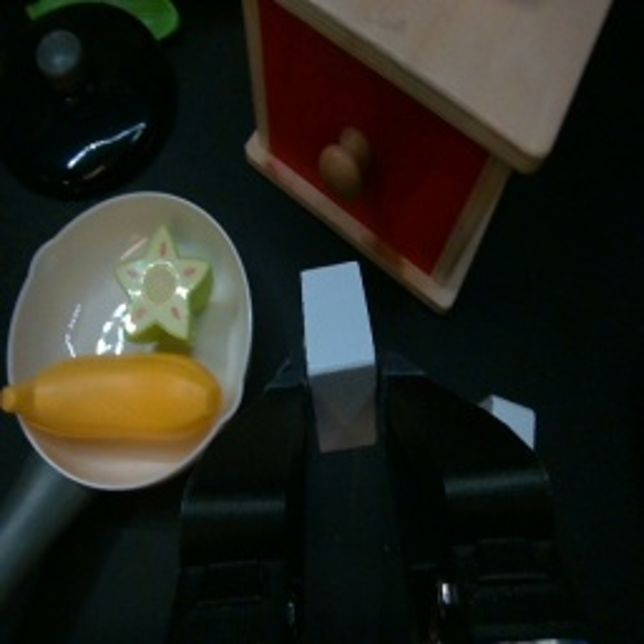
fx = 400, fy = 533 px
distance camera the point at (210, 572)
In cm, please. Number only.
7
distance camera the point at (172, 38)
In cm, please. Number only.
31
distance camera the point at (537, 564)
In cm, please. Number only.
7
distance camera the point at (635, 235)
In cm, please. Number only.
26
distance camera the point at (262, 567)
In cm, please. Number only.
7
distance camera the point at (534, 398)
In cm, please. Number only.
23
